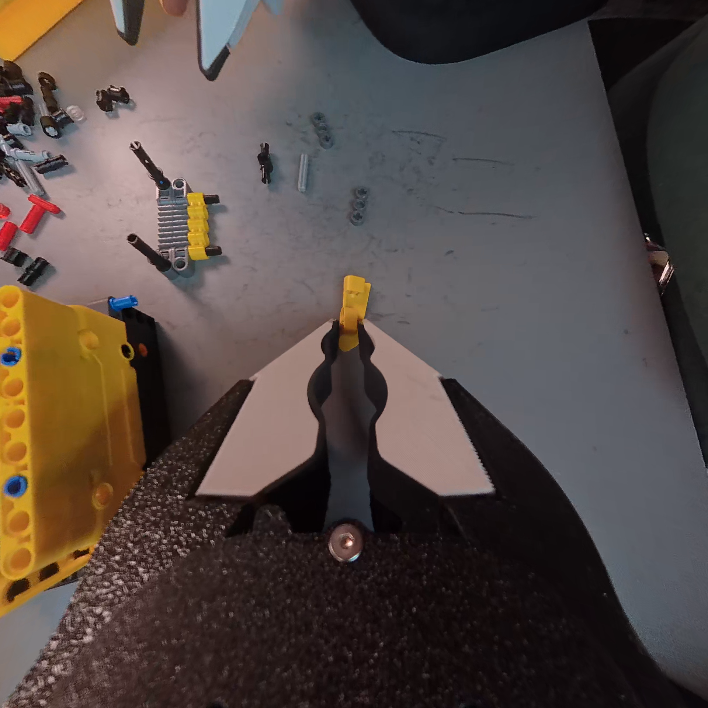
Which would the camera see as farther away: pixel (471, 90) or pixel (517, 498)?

pixel (471, 90)

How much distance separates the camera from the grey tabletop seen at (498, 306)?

6.4in

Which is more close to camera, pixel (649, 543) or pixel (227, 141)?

pixel (649, 543)

